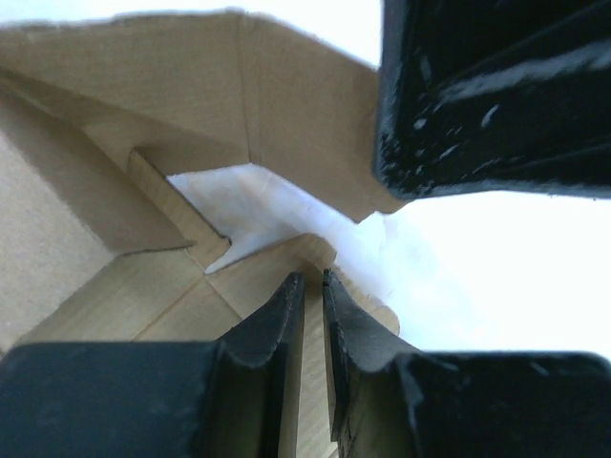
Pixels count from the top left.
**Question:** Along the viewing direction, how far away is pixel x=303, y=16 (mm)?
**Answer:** Around 179mm

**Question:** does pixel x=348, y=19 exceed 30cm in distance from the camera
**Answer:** Nope

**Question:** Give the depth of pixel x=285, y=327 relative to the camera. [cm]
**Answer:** Around 8.8cm

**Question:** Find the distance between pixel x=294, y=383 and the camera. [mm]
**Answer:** Around 95mm

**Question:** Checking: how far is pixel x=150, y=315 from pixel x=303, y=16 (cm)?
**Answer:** Around 15.2cm

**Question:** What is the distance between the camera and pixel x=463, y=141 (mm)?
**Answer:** Around 72mm

